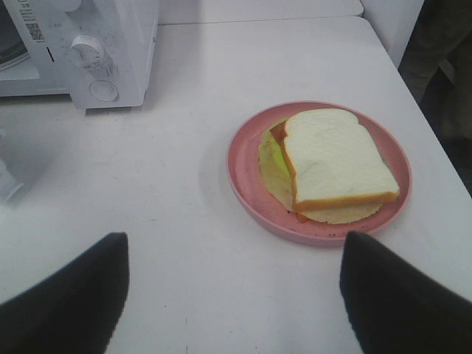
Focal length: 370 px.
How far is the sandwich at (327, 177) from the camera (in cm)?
43.4
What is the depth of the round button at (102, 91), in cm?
47.6
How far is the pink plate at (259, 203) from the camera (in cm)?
41.6
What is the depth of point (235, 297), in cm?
36.1
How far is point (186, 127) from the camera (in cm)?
51.4
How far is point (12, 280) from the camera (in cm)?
37.7
